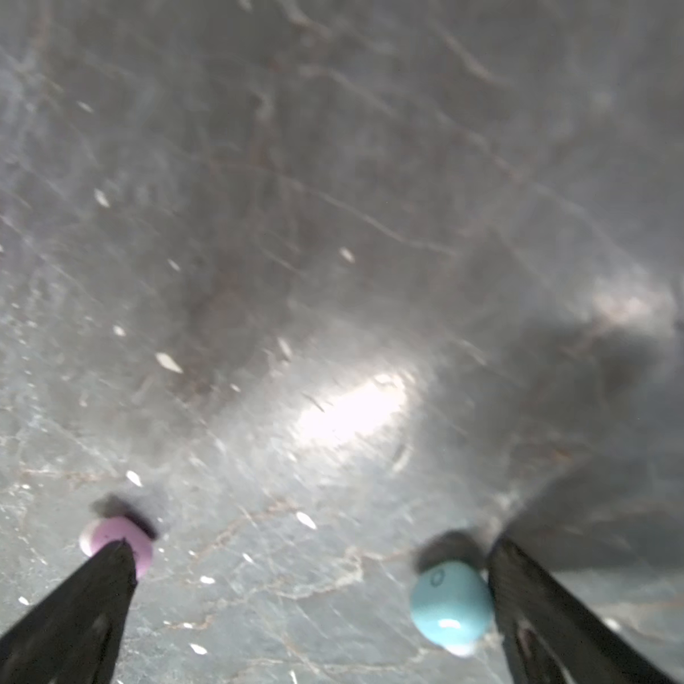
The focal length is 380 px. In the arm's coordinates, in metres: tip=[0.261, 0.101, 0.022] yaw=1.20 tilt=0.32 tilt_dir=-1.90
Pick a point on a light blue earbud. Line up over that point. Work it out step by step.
Light blue earbud: pixel (450, 601)
Spot straight below the gripper: (326, 512)
Offset right in the image ~ 0.034 m
Offset up in the image ~ -0.007 m
Image right, in the arm's axes = (cos(yaw), sin(yaw)) = (cos(1.20), sin(1.20)) = (0.362, 0.932)
Image up, in the arm's axes = (-sin(yaw), cos(yaw)) = (-0.932, 0.362)
Move = offset right * image right + offset up * image up = 0.034 * (0.362, 0.932) + (-0.007) * (-0.932, 0.362) = (0.019, 0.029) m
New position = tip + move = (0.261, 0.101) + (0.019, 0.029) = (0.280, 0.130) m
Length of the move = sqrt(0.019**2 + 0.029**2) = 0.035 m
Lined up before the move (within 0.02 m)? 0.035 >= 0.02, so no
